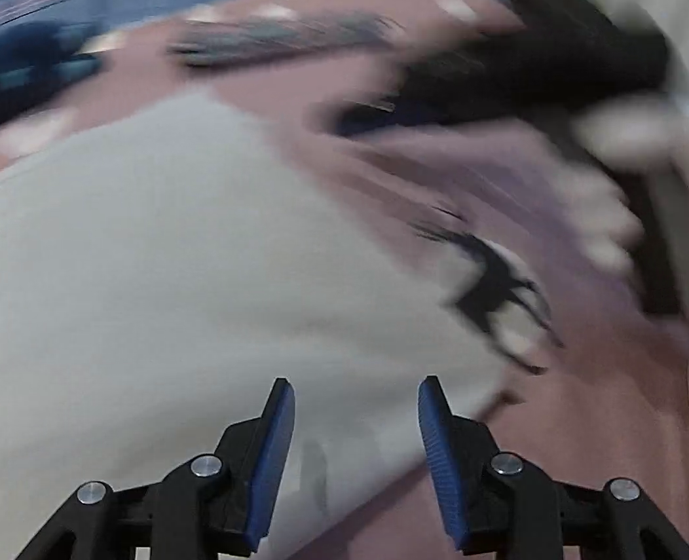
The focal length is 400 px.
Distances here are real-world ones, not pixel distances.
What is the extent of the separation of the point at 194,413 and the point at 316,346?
0.057 m

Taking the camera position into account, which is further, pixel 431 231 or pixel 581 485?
pixel 431 231

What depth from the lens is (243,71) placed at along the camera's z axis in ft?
1.029

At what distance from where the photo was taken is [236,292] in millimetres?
174

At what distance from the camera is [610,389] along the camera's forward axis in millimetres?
167

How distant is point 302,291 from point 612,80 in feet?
0.516

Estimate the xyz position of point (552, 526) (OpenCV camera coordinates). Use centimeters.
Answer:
(3.6, 4.3, 5.4)

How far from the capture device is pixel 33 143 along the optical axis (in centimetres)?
23.7

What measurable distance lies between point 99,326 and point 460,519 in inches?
6.33

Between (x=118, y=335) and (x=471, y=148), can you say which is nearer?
(x=118, y=335)

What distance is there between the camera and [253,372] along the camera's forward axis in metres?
0.153

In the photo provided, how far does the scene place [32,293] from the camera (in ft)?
0.521

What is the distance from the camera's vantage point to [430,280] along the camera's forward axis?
199mm

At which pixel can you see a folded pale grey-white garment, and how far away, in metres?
(116,281), 0.170 metres

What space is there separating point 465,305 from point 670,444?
0.143m

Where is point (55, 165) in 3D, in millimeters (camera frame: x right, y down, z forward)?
(-205, -81, 222)

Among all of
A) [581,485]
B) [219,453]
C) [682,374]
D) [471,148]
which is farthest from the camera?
[471,148]

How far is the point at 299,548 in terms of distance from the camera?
0.114m
